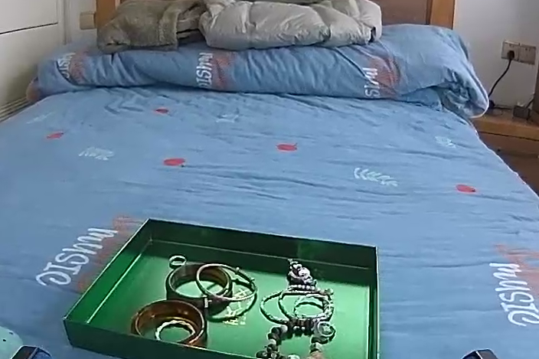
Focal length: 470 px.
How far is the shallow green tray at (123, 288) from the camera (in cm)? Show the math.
Actual size ≈ 31.5 cm
Opposite edges: (87, 289), (379, 325)
Size in the image = sqrt((379 - 87)^2 + (325 - 289)^2) = 294 px
Distance from the camera = focal length * actual size / size in the image = 470 * 31.5 / 294 = 50.4 cm
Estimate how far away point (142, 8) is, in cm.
156.1
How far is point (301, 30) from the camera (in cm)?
145.1
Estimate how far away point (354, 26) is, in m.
1.48
